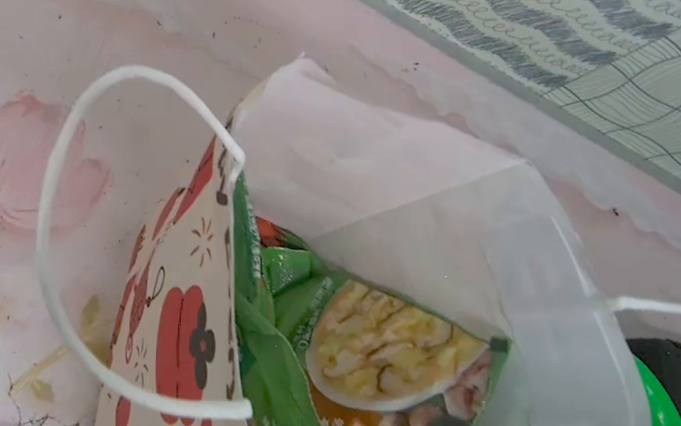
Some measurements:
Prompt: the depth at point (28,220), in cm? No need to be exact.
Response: Point (28,220) sits about 41 centimetres away.

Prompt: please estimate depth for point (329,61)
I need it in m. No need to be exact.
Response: 0.64 metres or so.

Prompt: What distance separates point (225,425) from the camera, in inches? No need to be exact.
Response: 9 inches, roughly.

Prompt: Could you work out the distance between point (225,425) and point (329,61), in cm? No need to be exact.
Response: Looks like 46 centimetres.

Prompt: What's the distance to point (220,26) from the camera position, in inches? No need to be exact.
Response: That's 22 inches.

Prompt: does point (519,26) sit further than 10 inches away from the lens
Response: Yes.

